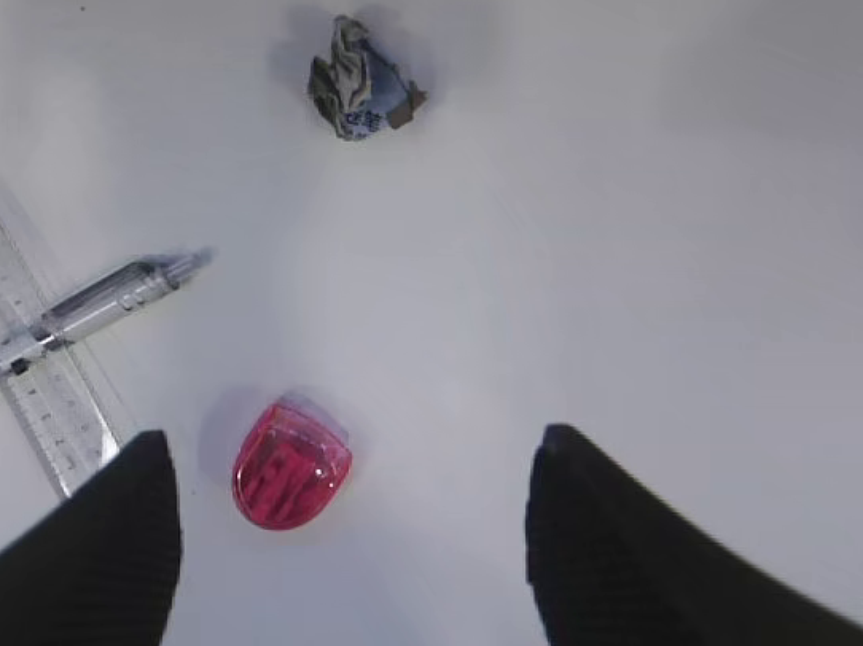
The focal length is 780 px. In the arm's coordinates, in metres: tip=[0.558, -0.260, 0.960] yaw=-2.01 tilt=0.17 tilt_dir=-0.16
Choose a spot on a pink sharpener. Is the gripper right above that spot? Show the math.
Pink sharpener: pixel (292, 484)
Spot straight below the gripper: (361, 238)
Gap right in the picture ≈ -0.024 m
Gap up in the picture ≈ -0.084 m
Picture right, in the arm's axes = (cos(yaw), sin(yaw)) = (cos(-2.01), sin(-2.01)) = (-0.425, -0.905)
Picture up, in the arm's axes = (-sin(yaw), cos(yaw)) = (0.905, -0.425)
Move = gap right × picture right + gap up × picture up = -0.024 × (-0.425, -0.905) + (-0.084) × (0.905, -0.425) = (-0.066, 0.057) m
New position = tip + move = (0.558, -0.260) + (-0.066, 0.057) = (0.492, -0.203) m
Distance to move = √((-0.066)² + 0.057²) = 0.087 m
Lined up (within 0.02 m)? 0.087 ≥ 0.02, so no
